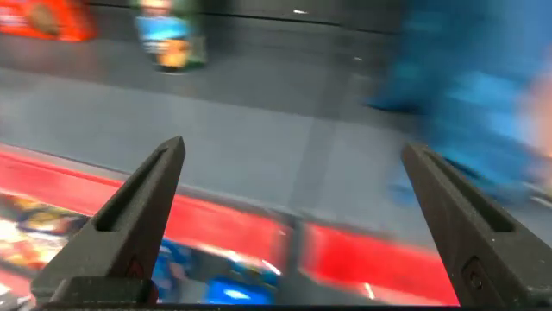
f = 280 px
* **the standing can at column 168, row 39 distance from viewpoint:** 0.362 m
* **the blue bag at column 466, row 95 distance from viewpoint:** 0.209 m
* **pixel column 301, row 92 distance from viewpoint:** 0.359 m
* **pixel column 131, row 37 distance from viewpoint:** 0.472 m
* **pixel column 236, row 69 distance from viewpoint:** 0.400 m
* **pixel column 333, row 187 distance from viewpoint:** 0.238 m
